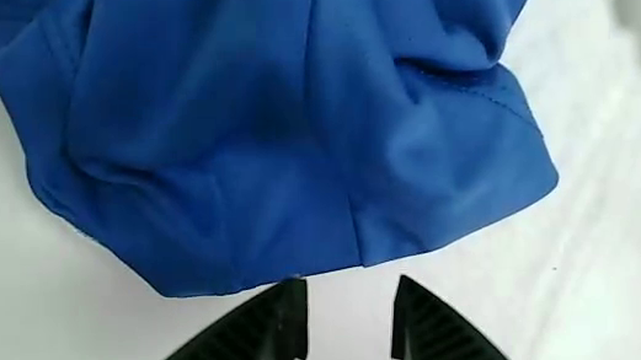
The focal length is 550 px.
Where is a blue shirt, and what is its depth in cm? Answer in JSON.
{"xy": [274, 93], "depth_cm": 13.7}
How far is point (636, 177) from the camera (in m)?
0.182
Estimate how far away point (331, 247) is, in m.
0.188
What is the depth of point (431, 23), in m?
0.141
